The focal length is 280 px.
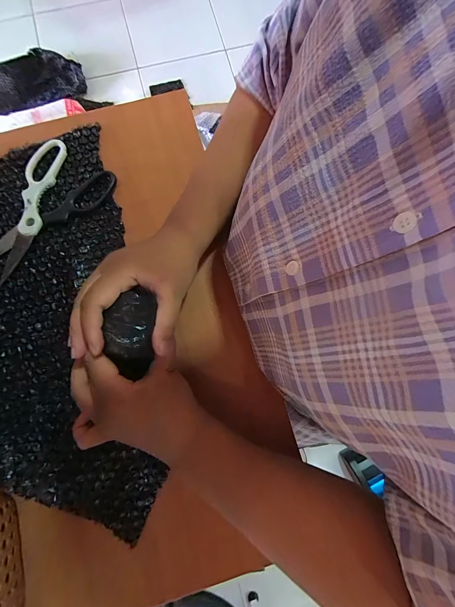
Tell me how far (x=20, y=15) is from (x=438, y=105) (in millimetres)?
1852

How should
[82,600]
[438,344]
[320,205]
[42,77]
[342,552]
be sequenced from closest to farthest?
[438,344] → [320,205] → [342,552] → [82,600] → [42,77]

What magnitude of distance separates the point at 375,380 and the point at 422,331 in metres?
0.042

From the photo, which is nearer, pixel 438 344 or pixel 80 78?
pixel 438 344

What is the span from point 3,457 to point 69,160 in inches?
14.34

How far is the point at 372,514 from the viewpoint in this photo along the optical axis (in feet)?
0.825

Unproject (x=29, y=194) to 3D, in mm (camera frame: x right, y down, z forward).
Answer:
(-253, -142, 342)

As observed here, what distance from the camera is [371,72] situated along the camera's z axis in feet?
0.480

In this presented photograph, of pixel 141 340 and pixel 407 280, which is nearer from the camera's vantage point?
pixel 407 280

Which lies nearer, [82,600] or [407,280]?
[407,280]

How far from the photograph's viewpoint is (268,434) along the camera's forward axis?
326 millimetres

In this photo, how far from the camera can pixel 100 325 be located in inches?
9.46

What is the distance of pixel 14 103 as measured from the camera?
109.3cm

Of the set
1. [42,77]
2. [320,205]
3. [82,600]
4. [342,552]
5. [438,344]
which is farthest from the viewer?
[42,77]

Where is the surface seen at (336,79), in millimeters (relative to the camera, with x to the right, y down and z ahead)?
(63, -131, 154)

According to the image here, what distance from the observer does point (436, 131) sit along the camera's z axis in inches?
5.28

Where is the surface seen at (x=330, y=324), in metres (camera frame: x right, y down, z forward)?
(0.071, 0.013, 0.197)

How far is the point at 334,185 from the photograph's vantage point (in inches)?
6.92

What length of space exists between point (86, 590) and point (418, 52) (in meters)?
0.516

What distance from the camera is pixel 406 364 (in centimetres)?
16.0

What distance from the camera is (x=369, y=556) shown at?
226 millimetres

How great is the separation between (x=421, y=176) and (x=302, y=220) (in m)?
0.072

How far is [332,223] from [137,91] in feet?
4.722
